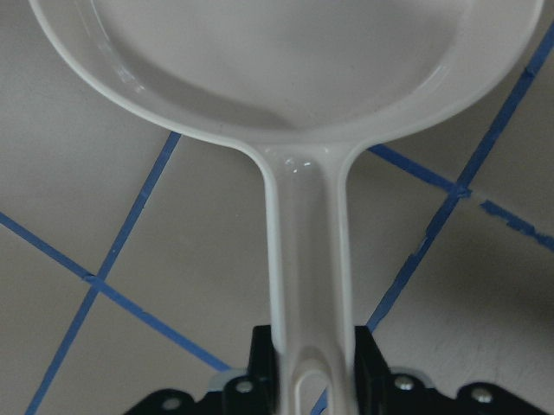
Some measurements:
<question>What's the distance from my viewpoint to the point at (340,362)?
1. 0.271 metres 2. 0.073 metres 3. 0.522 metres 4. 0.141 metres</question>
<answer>4</answer>
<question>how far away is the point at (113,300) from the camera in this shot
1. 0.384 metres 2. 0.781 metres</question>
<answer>1</answer>
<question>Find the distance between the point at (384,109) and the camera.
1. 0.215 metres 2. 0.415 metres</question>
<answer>1</answer>
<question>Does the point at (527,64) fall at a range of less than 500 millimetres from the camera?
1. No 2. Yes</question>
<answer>2</answer>
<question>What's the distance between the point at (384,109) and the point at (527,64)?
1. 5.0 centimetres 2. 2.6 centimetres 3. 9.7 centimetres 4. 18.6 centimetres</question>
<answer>4</answer>
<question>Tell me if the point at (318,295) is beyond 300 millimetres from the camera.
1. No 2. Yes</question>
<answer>1</answer>
